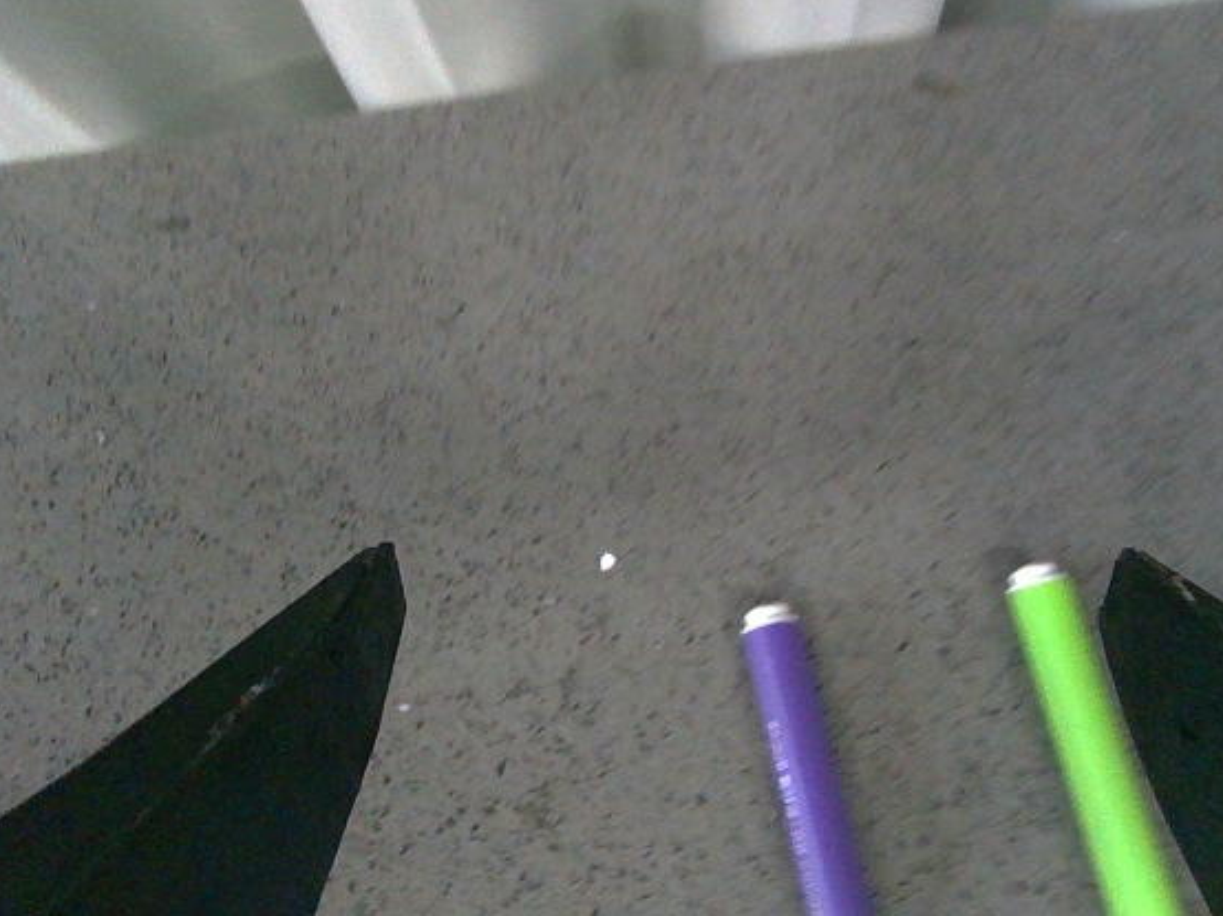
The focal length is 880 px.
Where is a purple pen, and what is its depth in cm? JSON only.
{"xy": [775, 645], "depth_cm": 22.9}
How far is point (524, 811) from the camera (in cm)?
22.6
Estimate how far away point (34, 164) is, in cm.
34.0
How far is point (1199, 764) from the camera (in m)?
0.084
